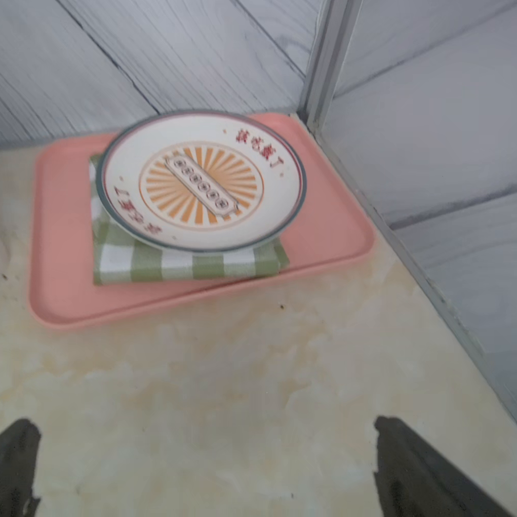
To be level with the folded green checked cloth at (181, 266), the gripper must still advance 6.6 in.
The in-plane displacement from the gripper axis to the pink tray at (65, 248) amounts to 5.0 in left and 2.5 in down.
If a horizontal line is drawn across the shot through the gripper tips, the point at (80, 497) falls below it.
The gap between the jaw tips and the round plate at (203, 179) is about 9.9 in.
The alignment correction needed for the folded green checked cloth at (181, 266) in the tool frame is 0.9 in left and 2.5 in down.
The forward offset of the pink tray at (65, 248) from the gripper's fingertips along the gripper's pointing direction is 7.7 in.
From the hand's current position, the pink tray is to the left.
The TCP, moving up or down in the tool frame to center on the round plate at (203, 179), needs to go 1.0 in down.
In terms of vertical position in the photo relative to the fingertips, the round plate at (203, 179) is further up.
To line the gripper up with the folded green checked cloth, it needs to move 0.9 in left.
